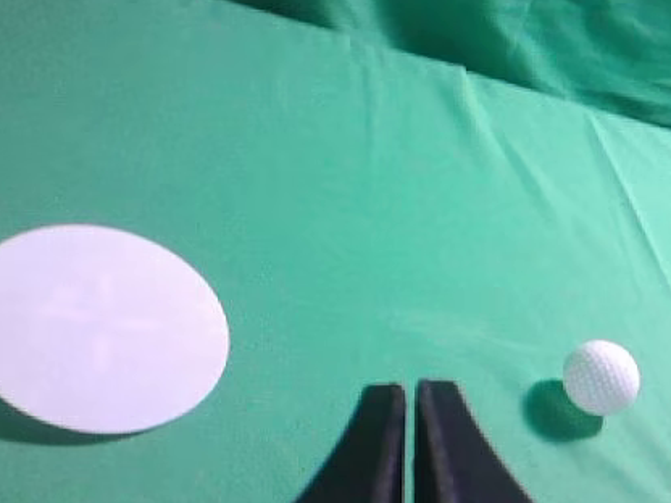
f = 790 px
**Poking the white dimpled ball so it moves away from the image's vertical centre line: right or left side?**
Left

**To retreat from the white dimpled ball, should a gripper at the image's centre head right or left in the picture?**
Left

